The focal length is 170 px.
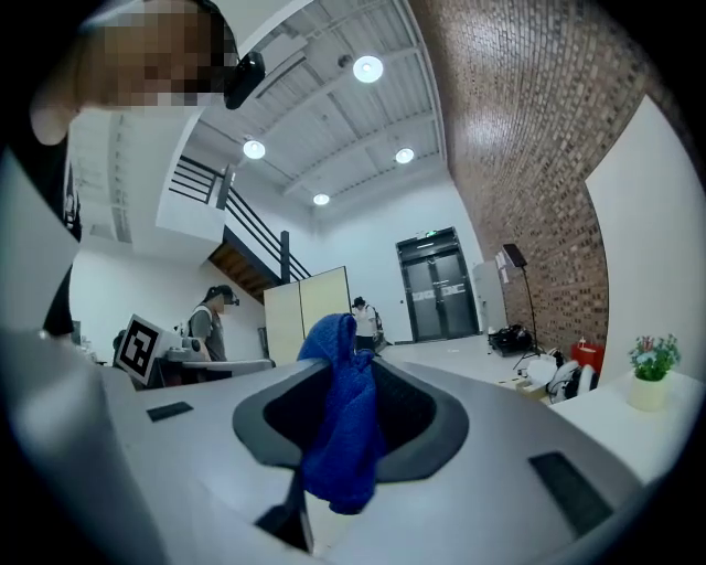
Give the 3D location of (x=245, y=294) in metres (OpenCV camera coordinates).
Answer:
(-2.743, 0.409, 3.785)

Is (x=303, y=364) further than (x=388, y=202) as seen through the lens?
No

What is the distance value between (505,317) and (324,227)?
649.4cm

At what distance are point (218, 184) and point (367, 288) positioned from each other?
15.833 ft

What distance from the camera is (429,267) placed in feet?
15.862

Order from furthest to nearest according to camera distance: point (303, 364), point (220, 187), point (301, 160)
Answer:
point (301, 160), point (220, 187), point (303, 364)

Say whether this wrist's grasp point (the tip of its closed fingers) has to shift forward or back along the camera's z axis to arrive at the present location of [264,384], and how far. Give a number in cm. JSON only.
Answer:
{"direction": "back", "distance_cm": 4.1}

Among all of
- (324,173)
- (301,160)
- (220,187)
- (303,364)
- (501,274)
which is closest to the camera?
(303,364)

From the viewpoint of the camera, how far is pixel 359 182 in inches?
231.33

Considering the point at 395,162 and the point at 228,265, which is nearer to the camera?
the point at 228,265

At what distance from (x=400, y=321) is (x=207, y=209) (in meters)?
5.388

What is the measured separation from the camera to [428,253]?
191.09 inches

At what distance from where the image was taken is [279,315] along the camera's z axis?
8.930 ft

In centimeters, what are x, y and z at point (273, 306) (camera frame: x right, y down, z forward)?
(-145.3, 51.0, 281.1)

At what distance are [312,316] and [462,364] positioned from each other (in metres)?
2.710

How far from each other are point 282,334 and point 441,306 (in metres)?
4.277

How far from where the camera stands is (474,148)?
227.5cm

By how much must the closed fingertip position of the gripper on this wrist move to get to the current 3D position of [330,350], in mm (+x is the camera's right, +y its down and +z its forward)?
(-8, -7, -7)

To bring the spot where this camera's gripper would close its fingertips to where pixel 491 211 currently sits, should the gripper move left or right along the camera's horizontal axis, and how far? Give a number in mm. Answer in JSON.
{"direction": "right", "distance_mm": 2839}

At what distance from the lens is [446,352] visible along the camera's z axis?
128.77 inches

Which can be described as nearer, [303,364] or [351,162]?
[303,364]

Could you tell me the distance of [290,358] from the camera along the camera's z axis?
8.260ft

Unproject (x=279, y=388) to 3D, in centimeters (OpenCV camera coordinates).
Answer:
(-3.4, 5.1, 6.5)

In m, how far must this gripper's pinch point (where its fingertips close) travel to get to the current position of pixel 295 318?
2.695

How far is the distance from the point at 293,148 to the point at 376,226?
3635mm

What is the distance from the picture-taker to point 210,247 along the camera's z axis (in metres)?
2.316

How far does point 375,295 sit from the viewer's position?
17.521 feet
